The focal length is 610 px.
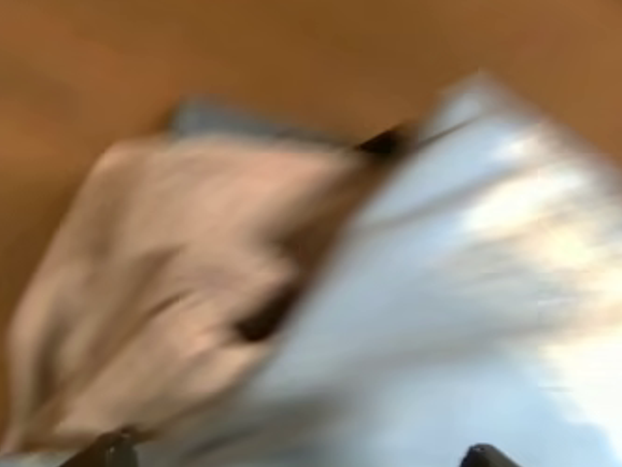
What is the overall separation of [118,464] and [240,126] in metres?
0.26

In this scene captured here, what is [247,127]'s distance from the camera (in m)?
0.33

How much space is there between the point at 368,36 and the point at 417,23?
0.04m

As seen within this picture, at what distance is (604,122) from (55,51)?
0.34m

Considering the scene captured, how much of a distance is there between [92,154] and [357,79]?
6.19 inches

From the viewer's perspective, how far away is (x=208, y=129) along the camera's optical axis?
1.073ft

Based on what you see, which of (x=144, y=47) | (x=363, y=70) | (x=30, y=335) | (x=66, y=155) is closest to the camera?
(x=30, y=335)

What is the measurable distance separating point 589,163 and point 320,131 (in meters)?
0.18

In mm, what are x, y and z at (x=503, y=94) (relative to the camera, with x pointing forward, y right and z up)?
(389, 122, 88)

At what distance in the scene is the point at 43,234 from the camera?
0.987 feet

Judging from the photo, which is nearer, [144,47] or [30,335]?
[30,335]

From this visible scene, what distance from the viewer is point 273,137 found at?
1.105ft

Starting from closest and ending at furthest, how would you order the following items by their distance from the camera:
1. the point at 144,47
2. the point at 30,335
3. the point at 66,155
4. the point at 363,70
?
the point at 30,335 < the point at 66,155 < the point at 144,47 < the point at 363,70

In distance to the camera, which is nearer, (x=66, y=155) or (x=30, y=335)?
(x=30, y=335)

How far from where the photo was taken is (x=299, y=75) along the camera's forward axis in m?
0.35

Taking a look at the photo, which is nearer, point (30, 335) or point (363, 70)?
point (30, 335)

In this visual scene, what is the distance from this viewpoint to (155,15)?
0.34 m

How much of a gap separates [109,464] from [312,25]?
1.065ft

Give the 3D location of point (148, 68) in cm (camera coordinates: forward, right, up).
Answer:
(33.4, -8.9, 9.1)

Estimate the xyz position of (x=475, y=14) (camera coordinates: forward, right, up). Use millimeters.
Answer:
(395, 105, 141)

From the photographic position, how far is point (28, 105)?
31.2 cm

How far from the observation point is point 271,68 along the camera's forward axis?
35.1cm

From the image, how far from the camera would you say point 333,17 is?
37.0 centimetres
